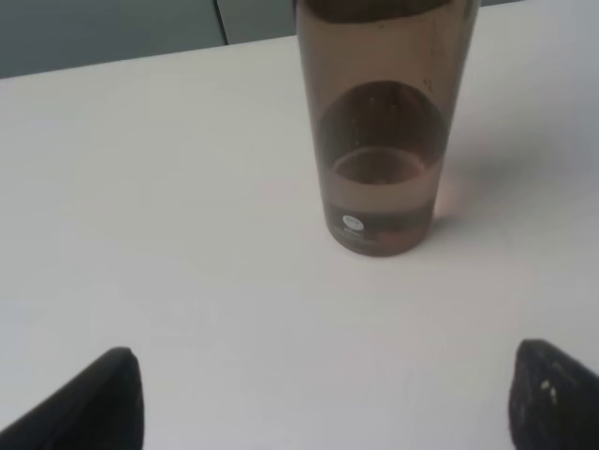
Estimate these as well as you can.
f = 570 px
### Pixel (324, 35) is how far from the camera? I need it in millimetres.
190

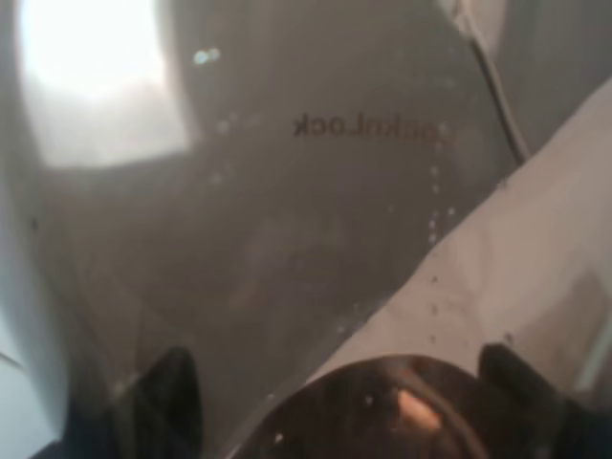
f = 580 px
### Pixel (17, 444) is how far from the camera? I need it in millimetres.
413

